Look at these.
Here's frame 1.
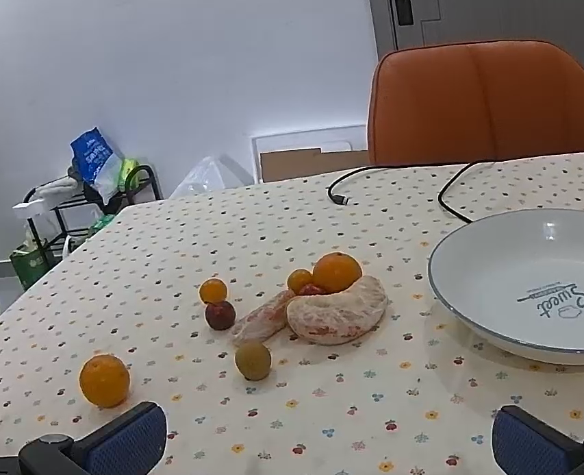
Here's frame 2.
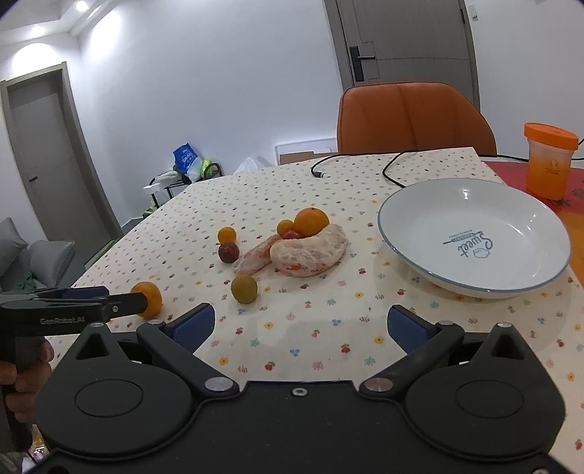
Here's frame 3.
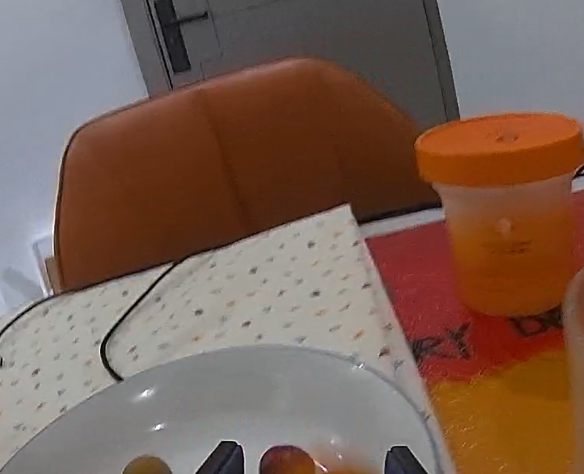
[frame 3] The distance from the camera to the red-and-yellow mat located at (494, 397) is 26.4 cm.
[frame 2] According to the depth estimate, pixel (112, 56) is 157.2 cm from the camera.
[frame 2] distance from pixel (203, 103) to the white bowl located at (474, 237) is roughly 200.2 cm
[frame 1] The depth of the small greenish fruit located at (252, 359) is 34.6 cm.
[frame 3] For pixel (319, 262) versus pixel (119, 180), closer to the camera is pixel (319, 262).
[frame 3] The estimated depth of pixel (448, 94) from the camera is 168.7 cm.
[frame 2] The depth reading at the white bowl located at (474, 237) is 25.0 cm.
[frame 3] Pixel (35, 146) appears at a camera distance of 165.4 cm.
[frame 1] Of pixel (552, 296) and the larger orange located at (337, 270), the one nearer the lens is pixel (552, 296).
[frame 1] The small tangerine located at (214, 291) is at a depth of 45.1 cm.
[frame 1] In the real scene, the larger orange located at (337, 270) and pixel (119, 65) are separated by 189.9 cm, point to point.
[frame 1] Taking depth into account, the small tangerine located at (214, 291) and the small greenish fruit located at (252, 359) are 11.9 cm apart.
